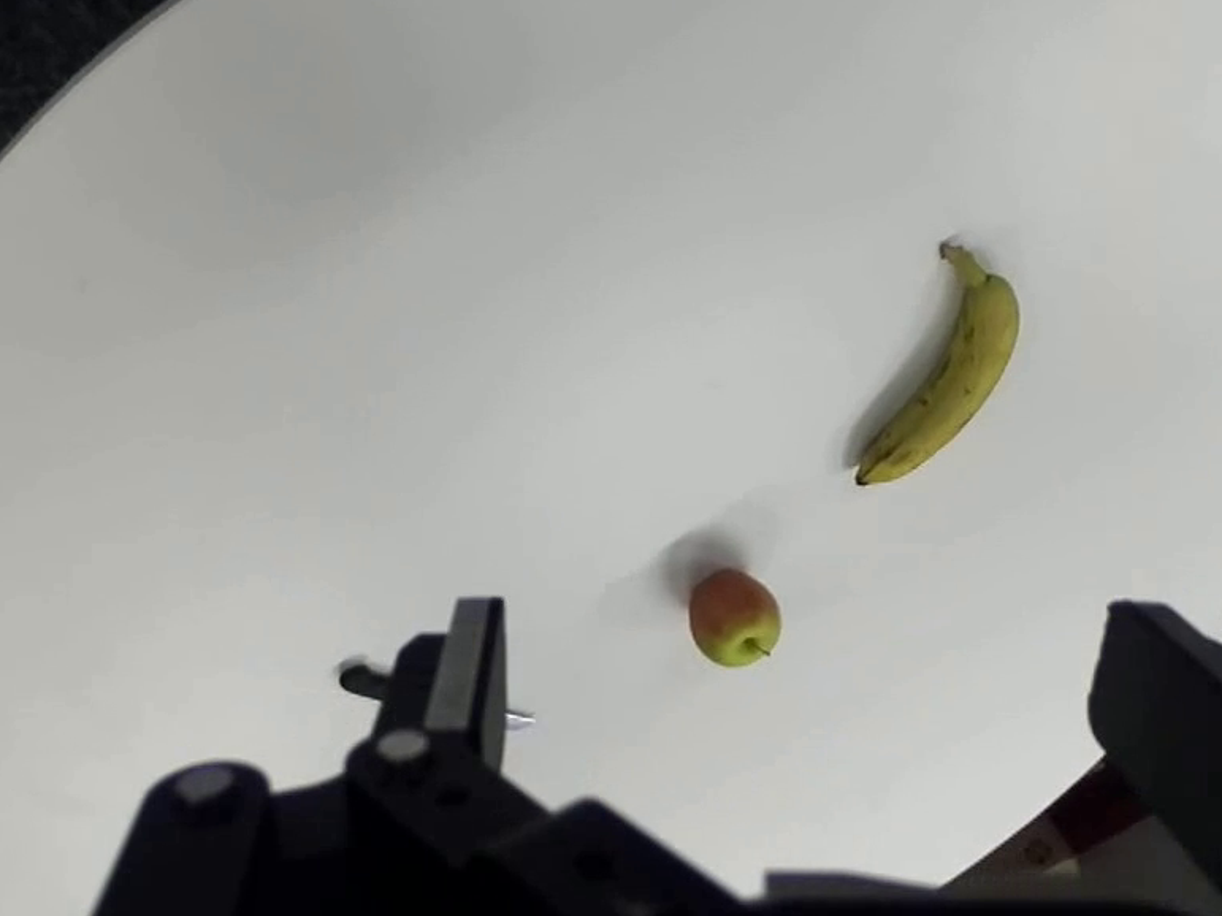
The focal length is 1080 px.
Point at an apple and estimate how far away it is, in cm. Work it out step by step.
Position in the image: (736, 614)
Edges: (734, 569), (734, 666)
Size in the image = 666 - 569 = 97 px
Real size ≈ 7.1 cm
Distance from the camera = focal length × real size / size in the image = 1080 × 7.1 / 97 = 79.1 cm
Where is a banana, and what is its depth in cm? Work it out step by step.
Position in the image: (926, 423)
Edges: (911, 472), (986, 273)
Size in the image = √((986 - 911)² + (472 - 273)²) = 213 px
Real size ≈ 14.7 cm
Distance from the camera = focal length × real size / size in the image = 1080 × 14.7 / 213 = 74.5 cm
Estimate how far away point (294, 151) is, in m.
0.560
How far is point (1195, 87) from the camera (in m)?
0.695
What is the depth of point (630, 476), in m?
0.753
